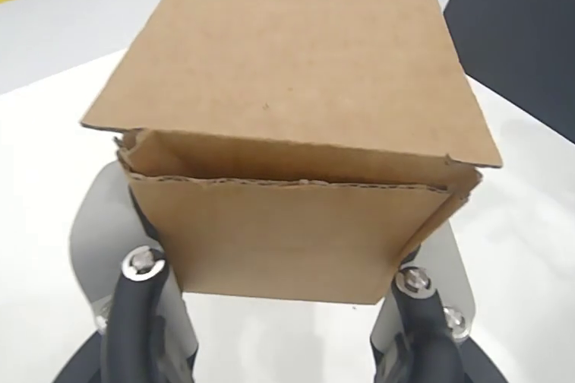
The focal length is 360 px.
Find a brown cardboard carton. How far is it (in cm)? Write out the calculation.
Location: (295, 147)
Opposite edges: (84, 117), (498, 152)
Apparent size = sqrt((498 - 84)^2 + (152 - 117)^2) = 415 px
Actual size ≈ 8.5 cm
Distance from the camera = focal length * actual size / apparent size = 360 * 8.5 / 415 = 7.4 cm
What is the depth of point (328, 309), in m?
0.254
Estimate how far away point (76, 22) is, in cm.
142.9
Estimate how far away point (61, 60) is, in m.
1.289
